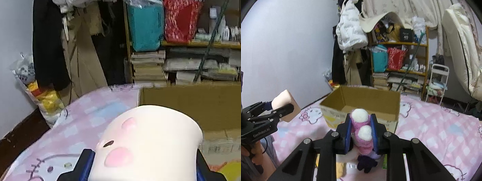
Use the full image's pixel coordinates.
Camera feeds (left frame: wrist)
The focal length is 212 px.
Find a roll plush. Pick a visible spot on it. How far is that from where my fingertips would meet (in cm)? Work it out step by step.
Where the fingertips would meet: at (141, 154), depth ~ 13.1 cm
Roll plush: at (148, 164), depth ~ 8.7 cm
Ahead = object depth - fingertip depth = 8.7 - 13.1 = -4.4 cm
Right of the fingertips ~ 0.3 cm
Down from the fingertips ~ -0.7 cm
Distance = sqrt(ahead**2 + right**2 + down**2) = sqrt((-4.4)**2 + 0.3**2 + (-0.7)**2) = 4.5 cm
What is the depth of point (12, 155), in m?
1.049
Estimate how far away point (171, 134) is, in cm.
10.1
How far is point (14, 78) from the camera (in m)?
1.051
